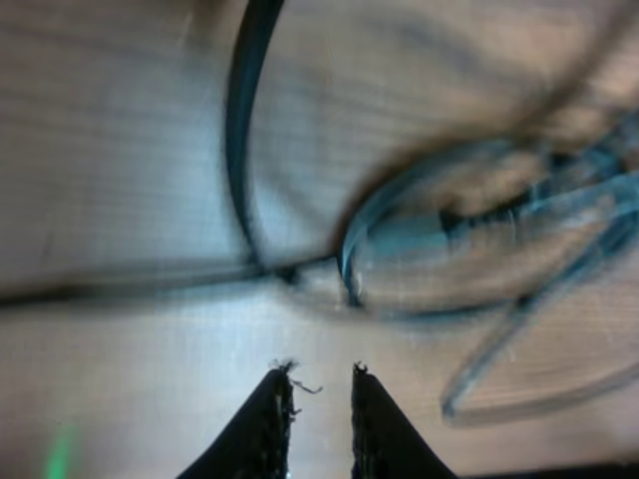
Point <28, 228> closer than 3 in to the lens? (yes/no)

No

Guess how far point <228, 159> is from the lens.

3.8 in

How far does the camera sit from point <241, 161>?

3.8 in

How far would I have to move to get from point <268, 184> to point <241, 161> in a straight line?

0.3 in

Is point <132, 240> nearer the camera than point <487, 29> is? (yes/no)

No

